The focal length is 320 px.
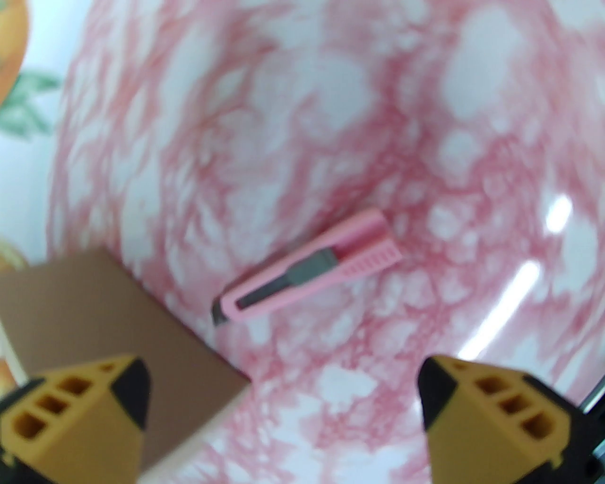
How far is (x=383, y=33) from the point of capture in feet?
0.51

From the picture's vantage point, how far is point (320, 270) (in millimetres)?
187

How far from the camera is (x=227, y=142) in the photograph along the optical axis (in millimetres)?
217

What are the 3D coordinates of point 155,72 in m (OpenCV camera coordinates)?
(-0.115, -0.140, 0.241)

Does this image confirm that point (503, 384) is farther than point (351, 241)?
No

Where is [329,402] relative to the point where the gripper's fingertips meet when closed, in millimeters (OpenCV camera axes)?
(35, 91, 128)

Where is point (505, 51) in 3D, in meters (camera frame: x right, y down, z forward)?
(0.130, -0.103, 0.122)

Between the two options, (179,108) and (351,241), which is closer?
(351,241)

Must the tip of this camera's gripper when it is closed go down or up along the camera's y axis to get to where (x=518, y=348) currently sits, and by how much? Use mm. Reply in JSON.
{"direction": "down", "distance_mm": 30}

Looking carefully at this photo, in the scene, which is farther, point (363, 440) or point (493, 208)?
point (363, 440)

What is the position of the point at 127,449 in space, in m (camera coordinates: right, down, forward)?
(-0.048, 0.068, 0.067)

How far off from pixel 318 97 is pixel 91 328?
245mm

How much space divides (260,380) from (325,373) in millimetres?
64

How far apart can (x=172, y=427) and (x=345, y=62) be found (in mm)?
266

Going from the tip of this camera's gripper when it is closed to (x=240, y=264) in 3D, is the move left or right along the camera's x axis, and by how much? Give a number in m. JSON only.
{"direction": "left", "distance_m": 0.034}

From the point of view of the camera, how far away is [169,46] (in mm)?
229

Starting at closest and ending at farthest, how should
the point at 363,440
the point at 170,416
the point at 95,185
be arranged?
the point at 170,416 → the point at 363,440 → the point at 95,185

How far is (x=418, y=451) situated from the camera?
7.43 inches

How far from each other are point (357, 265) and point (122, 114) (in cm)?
26.2

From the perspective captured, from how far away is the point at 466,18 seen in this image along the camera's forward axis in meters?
0.13

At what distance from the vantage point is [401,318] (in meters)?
0.18

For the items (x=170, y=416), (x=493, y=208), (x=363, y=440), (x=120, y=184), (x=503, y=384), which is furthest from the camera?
(x=120, y=184)

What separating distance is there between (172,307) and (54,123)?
37.0 centimetres

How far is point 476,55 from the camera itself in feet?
0.43

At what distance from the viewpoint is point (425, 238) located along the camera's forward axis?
0.17 metres

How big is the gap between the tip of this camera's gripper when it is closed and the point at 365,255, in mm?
103

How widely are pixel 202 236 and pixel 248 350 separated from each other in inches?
3.98
